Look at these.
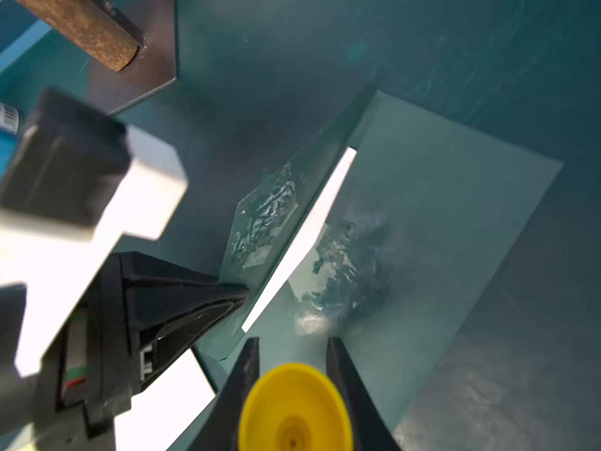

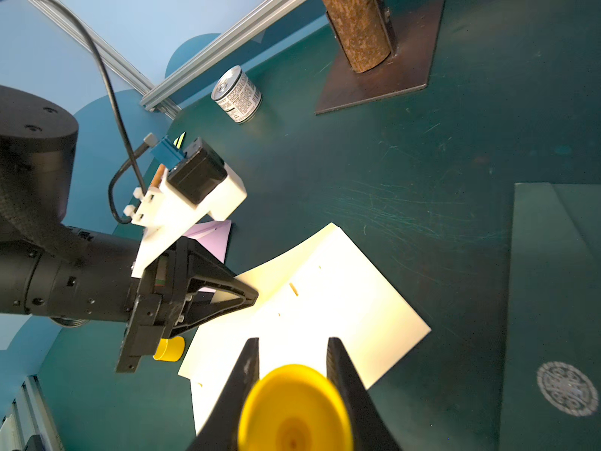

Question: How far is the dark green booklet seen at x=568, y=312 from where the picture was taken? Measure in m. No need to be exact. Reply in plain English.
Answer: It's roughly 0.15 meters from the lens.

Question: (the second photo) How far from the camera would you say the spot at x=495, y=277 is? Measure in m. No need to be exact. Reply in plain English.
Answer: Approximately 0.18 meters.

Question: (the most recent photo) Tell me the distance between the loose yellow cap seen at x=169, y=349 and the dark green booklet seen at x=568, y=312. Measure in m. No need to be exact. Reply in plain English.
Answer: 0.35 meters or so.

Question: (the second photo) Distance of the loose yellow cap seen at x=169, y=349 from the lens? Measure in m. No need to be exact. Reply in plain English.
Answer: That's 0.30 meters.

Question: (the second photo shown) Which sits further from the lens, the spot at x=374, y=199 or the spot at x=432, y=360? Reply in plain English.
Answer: That would be the spot at x=374, y=199.

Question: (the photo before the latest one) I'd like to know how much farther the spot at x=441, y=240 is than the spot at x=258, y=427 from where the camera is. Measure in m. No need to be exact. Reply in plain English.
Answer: Around 0.10 meters, I think.

